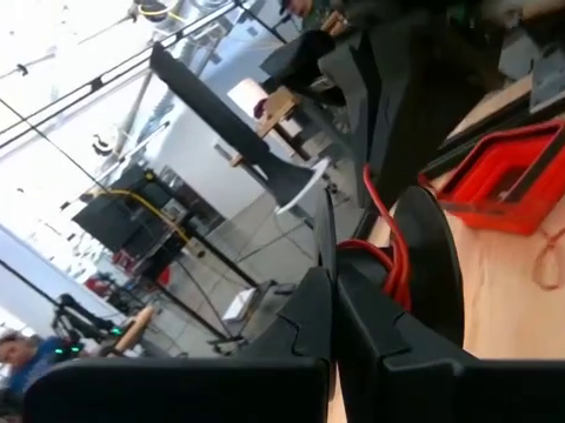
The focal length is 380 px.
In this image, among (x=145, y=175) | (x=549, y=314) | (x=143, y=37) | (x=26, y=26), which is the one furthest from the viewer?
(x=143, y=37)

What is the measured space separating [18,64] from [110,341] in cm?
277.9

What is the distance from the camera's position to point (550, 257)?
1.032 ft

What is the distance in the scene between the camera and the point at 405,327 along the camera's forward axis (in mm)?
66

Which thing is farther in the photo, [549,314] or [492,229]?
[492,229]

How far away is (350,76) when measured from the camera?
0.597 ft

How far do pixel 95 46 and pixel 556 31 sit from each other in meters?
4.277

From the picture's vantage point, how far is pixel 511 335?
0.291 metres

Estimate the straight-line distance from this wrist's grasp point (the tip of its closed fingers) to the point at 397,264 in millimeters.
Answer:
23

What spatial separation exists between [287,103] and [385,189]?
248.9 centimetres

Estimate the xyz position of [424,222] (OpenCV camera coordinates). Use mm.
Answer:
(46, 4, 122)

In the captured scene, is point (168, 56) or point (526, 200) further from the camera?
point (168, 56)

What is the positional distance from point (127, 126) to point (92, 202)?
2.767 m

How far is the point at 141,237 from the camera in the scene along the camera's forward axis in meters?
2.607

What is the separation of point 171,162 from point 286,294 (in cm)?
315.9

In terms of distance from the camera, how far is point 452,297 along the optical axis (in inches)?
4.12

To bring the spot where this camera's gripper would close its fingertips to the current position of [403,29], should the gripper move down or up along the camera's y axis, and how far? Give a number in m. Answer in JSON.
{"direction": "up", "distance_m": 0.092}

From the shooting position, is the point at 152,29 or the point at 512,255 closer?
the point at 512,255

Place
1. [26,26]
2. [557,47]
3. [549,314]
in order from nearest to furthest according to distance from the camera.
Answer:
[549,314] < [557,47] < [26,26]

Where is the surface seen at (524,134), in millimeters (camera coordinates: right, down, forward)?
(259, -83, 396)

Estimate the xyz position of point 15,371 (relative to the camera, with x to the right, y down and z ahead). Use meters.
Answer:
(-1.791, 1.082, 2.605)

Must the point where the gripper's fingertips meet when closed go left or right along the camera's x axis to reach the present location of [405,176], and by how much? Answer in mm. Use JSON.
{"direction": "right", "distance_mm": 40}

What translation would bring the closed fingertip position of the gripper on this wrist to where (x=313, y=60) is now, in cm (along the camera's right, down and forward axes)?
(0.4, -10.8, 11.3)

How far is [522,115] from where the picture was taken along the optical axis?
1.614ft

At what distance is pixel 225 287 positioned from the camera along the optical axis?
3640mm

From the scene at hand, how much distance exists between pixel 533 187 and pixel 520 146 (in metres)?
0.096

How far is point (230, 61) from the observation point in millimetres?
4853
